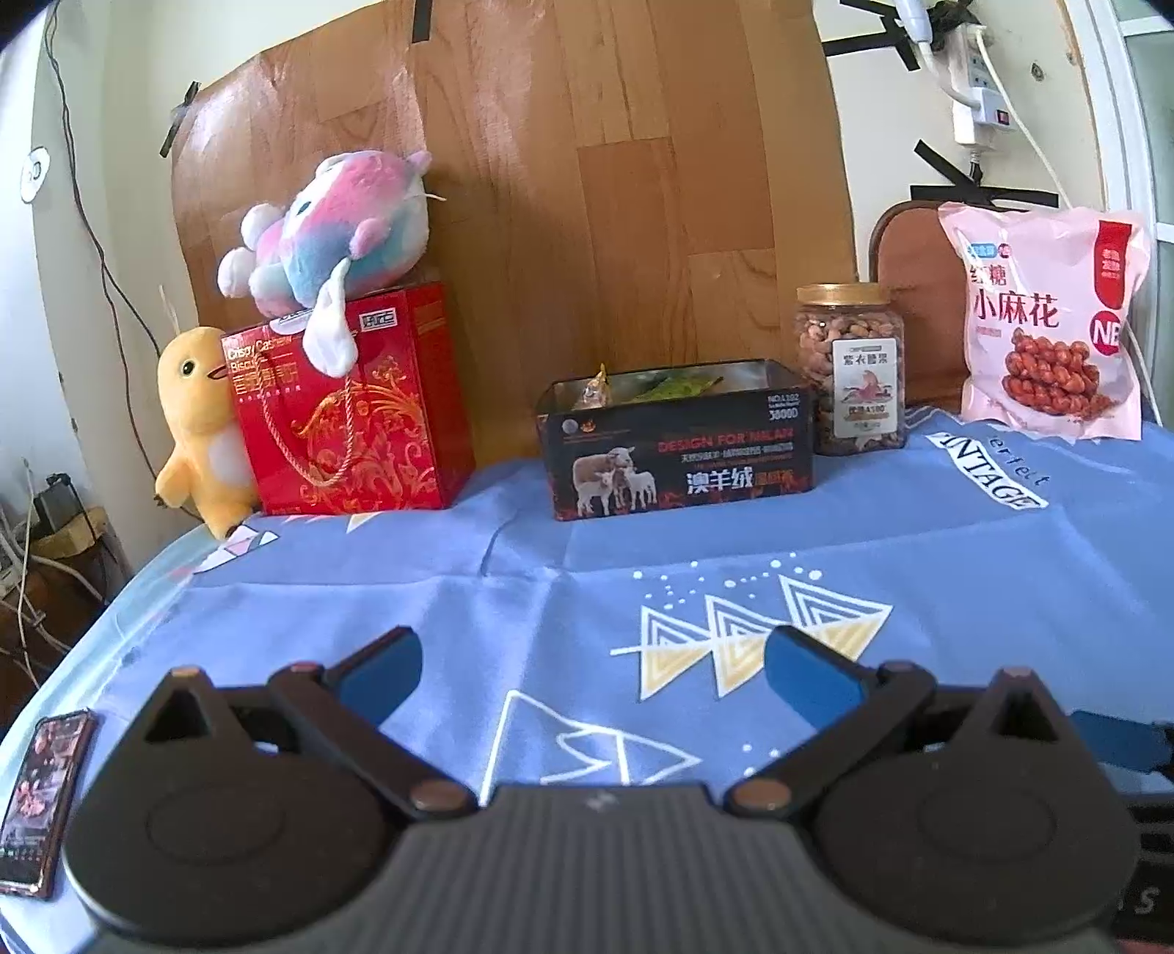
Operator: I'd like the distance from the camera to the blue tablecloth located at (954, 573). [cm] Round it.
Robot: 26 cm from the camera.
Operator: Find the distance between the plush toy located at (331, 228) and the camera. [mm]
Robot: Roughly 345 mm.
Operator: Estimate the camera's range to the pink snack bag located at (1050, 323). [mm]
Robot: About 354 mm.
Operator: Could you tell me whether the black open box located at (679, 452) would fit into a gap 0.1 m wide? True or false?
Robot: False.
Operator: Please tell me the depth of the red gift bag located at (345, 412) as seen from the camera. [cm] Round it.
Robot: I'd say 43 cm.
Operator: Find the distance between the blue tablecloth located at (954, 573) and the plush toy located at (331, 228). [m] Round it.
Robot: Best guess: 0.49 m.
